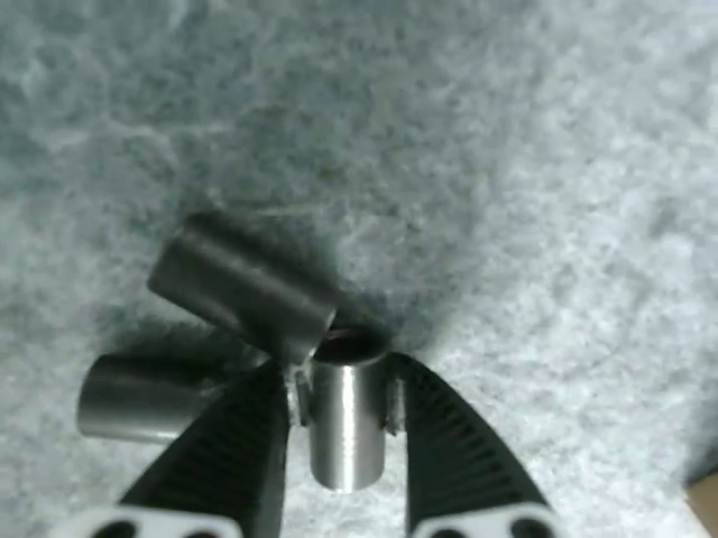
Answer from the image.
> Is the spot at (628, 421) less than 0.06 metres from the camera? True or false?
False
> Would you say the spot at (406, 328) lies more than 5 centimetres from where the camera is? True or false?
True
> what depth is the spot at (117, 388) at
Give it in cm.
11.1 centimetres
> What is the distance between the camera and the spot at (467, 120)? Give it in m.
0.101 metres
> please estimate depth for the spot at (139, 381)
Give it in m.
0.112 metres
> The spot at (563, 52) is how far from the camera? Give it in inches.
3.8 inches
